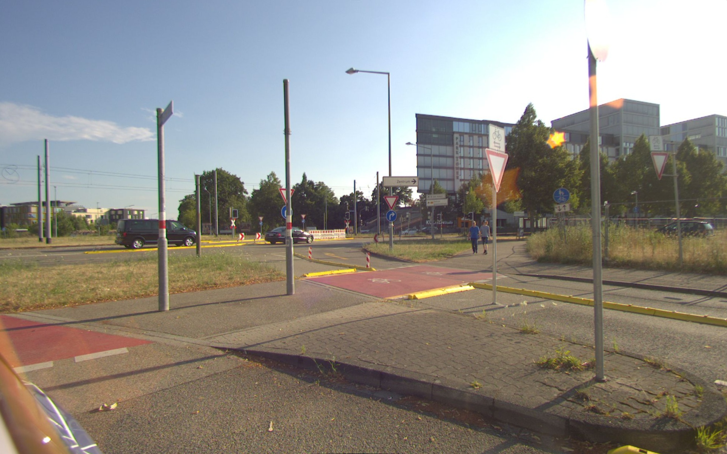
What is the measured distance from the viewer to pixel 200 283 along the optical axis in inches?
368

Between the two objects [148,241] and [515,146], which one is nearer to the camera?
[148,241]

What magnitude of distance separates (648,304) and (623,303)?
0.74m

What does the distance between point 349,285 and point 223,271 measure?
14.4 ft

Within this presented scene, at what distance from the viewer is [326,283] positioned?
971 cm

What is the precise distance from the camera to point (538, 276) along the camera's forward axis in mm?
10978

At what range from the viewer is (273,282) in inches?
397

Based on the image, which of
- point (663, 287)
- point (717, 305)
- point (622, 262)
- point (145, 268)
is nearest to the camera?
point (717, 305)

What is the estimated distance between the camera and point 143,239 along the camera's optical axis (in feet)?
83.4

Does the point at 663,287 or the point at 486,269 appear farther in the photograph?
the point at 486,269

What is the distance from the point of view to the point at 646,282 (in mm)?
9025

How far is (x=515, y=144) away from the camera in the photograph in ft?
137

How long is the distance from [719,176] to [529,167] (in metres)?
31.9

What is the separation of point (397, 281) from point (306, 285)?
2352mm

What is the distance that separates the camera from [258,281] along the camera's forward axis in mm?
10023

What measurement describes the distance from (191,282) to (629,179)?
184 feet

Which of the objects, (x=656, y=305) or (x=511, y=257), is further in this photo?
(x=511, y=257)

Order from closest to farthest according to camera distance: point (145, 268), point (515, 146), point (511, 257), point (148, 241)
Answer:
1. point (145, 268)
2. point (511, 257)
3. point (148, 241)
4. point (515, 146)

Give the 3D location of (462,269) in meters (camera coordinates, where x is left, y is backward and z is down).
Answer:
(-3.71, -13.44, 1.51)

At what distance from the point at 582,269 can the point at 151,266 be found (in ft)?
47.2

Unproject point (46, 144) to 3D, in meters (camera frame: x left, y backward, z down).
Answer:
(26.48, -32.15, -6.73)

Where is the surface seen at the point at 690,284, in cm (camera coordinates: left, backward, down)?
(-747, -848, 128)

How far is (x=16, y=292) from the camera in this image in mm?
8205
